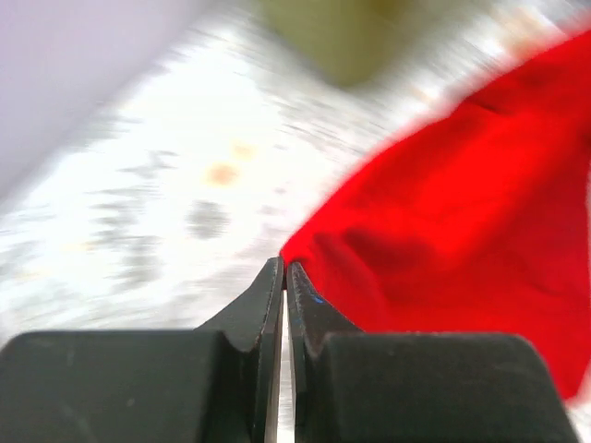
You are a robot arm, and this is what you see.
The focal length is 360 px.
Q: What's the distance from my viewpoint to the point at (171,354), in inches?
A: Depth: 1.3 inches.
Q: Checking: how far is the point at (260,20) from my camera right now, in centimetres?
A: I'd estimate 54.5 centimetres.
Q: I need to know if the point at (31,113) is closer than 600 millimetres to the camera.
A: yes
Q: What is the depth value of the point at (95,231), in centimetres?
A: I'd say 45.2 centimetres.
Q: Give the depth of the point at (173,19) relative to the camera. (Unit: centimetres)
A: Close to 47.3 centimetres.
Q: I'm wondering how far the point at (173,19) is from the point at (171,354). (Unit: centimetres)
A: Somewhere around 54.2 centimetres.
